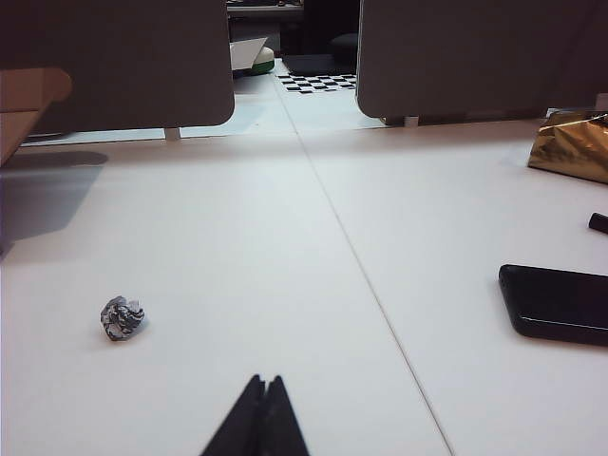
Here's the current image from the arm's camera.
How much lateral travel brings the tool tip in line with the black phone-like slab?
Right: 193mm.
Teleop check — nudging the hand 300mm forward, would it still be short of the black phone-like slab?
No.
